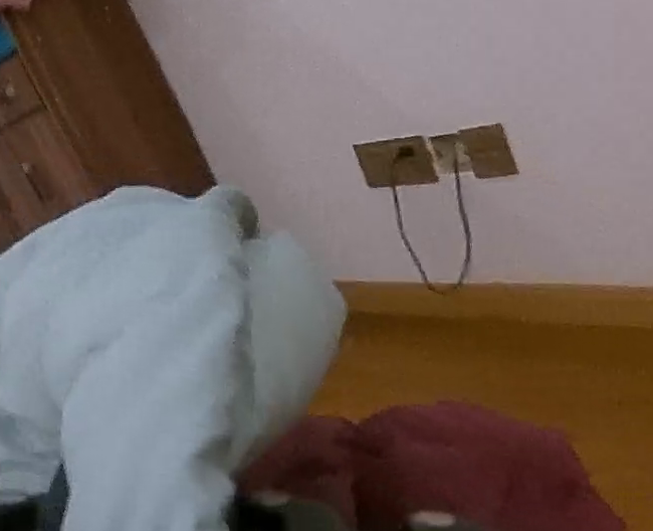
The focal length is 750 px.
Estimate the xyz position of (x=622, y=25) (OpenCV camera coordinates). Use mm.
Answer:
(411, -314, 916)

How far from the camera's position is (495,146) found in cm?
116.2

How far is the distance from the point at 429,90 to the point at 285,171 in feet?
1.361

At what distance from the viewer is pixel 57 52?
4.576ft

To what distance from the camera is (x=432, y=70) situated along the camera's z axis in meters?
1.155

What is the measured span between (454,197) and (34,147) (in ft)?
2.963

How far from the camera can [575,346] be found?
46.81 inches

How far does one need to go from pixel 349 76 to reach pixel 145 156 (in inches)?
20.29

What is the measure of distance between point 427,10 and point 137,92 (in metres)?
0.703

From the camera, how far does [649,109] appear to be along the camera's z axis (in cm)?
95.7

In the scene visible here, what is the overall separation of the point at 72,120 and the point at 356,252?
631 millimetres

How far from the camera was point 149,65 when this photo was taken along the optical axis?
1.538 metres

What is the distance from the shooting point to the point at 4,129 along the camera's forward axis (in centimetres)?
156.6

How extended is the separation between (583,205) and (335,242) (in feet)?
1.849

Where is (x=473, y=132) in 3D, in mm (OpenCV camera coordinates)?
(240, -209, 1170)

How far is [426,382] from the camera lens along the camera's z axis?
1267mm

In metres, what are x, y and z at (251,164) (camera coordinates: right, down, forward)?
(-0.153, -0.211, 1.551)

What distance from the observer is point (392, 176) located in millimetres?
1331
